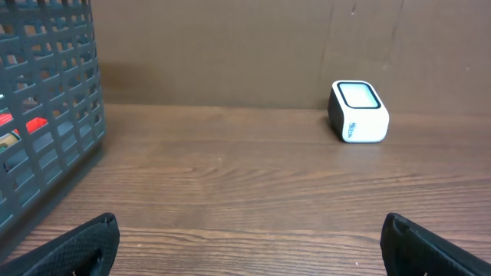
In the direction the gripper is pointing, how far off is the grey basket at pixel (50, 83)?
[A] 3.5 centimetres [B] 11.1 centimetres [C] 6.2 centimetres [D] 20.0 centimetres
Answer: D
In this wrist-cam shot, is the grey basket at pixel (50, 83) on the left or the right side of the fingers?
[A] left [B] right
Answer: A
